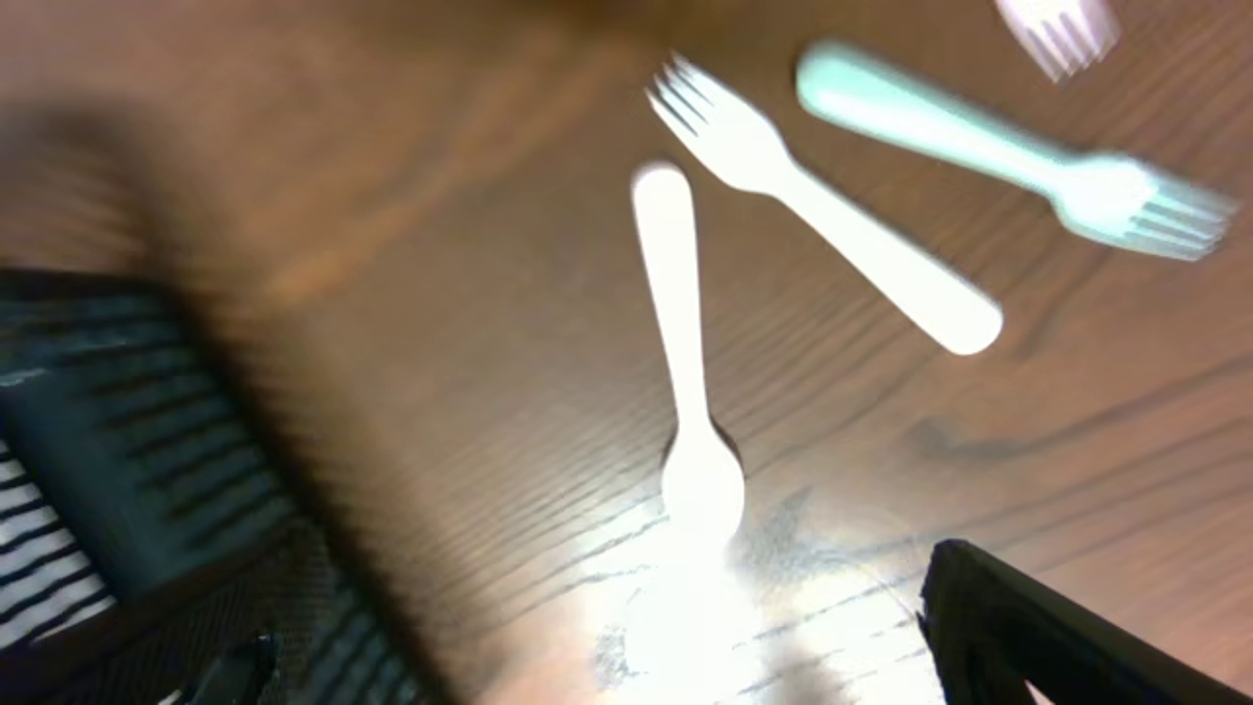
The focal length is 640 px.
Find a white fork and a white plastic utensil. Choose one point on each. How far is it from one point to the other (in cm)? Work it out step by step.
White fork: pixel (1064, 30), depth ~ 23.0 cm
White plastic utensil: pixel (719, 126), depth ~ 24.6 cm
Gap across the image ~ 12.8 cm
Depth gap = 24.6 - 23.0 = 1.6 cm
Total distance = sqrt(gap across the image**2 + depth gap**2) = sqrt(12.8**2 + 1.6**2) = 12.9 cm
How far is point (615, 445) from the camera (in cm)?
27.2
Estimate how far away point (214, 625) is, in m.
0.072
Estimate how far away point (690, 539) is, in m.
0.276
